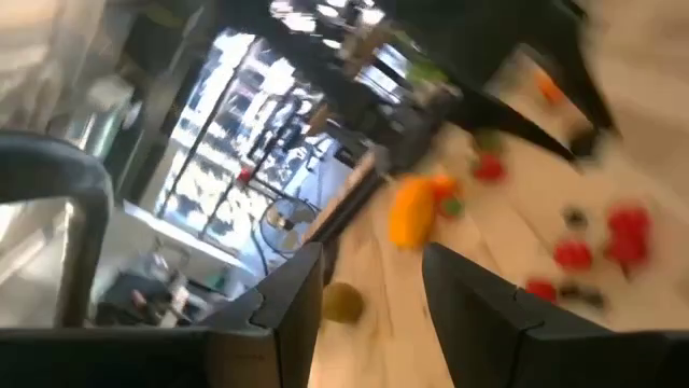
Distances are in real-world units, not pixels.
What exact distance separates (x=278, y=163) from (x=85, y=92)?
2065 millimetres

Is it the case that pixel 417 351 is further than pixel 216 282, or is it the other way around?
pixel 216 282

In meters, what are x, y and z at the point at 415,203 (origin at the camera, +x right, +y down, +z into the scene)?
(0.089, 0.007, 0.459)

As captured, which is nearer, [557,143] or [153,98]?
[557,143]

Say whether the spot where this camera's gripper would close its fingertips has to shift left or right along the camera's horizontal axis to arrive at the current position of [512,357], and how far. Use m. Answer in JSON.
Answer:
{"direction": "right", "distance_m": 0.019}

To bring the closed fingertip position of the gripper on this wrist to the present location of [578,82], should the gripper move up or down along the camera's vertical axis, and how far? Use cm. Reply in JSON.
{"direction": "up", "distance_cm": 8.7}

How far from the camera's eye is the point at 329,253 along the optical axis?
731 mm

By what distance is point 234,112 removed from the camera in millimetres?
3706

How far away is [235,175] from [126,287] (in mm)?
1656

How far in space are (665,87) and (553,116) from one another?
9.9cm

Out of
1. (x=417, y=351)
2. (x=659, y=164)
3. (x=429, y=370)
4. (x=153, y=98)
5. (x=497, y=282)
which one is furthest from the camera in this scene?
(x=153, y=98)

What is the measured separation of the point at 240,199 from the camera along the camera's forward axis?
4121mm

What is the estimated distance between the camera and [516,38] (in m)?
0.17

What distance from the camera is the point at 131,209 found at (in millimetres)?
4155

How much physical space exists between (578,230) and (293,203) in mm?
3568

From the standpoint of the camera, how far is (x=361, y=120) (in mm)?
599

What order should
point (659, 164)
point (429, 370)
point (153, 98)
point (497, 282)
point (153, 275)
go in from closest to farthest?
point (497, 282) < point (659, 164) < point (429, 370) < point (153, 98) < point (153, 275)

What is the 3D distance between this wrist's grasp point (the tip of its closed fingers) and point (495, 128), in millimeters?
152

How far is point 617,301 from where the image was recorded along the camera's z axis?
23.4cm

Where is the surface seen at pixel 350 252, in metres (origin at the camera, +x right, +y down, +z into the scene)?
(0.007, 0.102, 0.648)

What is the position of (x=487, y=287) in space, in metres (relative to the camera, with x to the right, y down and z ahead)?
(0.030, 0.019, 0.075)

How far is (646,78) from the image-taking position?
302 mm

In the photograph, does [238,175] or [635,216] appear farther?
[238,175]

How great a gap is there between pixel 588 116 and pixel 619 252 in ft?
0.31

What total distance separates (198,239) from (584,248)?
15.012ft

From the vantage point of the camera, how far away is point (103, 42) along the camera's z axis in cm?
332.7

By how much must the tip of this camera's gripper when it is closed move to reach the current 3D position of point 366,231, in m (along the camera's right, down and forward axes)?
(0.026, 0.042, 0.526)
